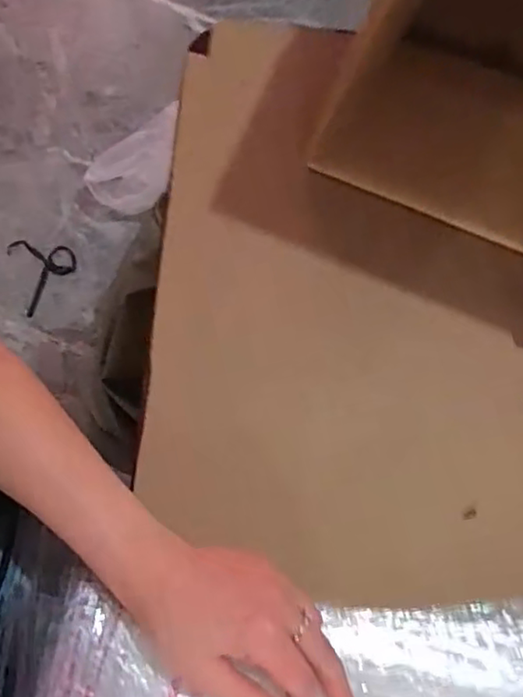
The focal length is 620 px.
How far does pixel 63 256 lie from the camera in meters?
1.18

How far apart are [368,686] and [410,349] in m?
0.24

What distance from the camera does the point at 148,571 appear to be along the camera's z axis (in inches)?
14.82

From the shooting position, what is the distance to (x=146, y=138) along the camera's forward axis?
113.8 centimetres

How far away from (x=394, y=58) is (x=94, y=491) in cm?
38.3

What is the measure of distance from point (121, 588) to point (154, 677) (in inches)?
2.47

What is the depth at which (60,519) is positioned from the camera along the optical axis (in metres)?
0.39

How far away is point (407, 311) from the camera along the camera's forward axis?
502 mm

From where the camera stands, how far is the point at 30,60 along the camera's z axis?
1.29 meters

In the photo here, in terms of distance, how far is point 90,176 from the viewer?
1.15 metres

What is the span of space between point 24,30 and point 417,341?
1.23 meters

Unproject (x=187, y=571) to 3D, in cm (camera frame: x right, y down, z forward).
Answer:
(-4.9, 13.8, 37.6)

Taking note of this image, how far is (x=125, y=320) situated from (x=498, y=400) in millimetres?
592

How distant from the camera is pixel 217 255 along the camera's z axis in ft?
1.61

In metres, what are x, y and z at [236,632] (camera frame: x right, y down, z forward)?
(-0.018, 0.162, 0.351)

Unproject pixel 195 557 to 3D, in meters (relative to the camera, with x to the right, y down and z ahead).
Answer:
(-0.045, 0.132, 0.383)

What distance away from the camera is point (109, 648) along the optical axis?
38.1cm
